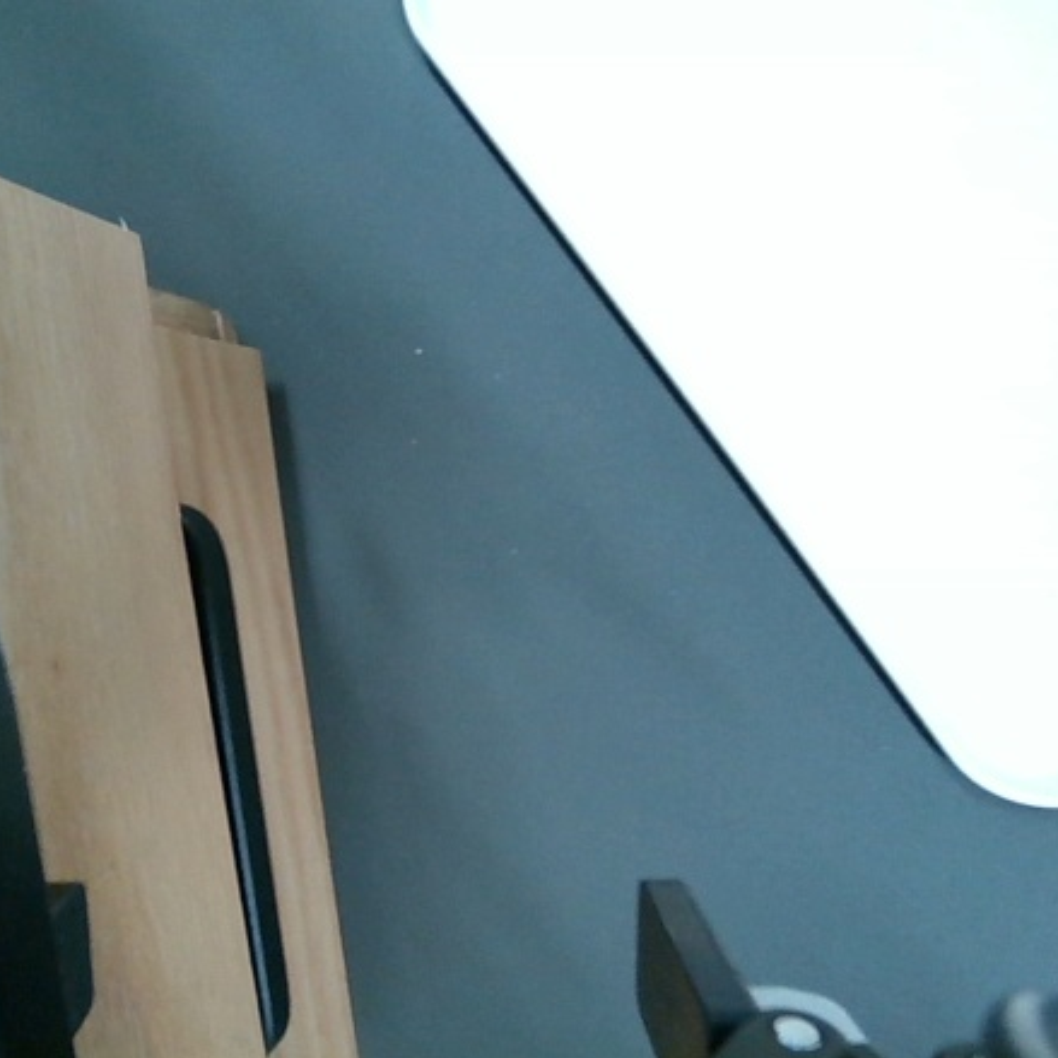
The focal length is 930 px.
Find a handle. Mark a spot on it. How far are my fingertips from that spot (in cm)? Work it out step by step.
Where the fingertips would meet: pixel (355, 898), depth ≈ 15.5 cm
Handle: pixel (206, 553), depth ≈ 26.2 cm
Ahead = object depth - fingertip depth = 26.2 - 15.5 = 10.7 cm
Right of the fingertips ≈ -4.9 cm
Down from the fingertips ≈ -6.1 cm
Distance = √(ahead² + right² + down²) = √(10.7² + (-4.9)² + (-6.1)²) = 13.3 cm
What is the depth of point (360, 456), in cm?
37.9
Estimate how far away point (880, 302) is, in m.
0.309
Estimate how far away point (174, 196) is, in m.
0.390
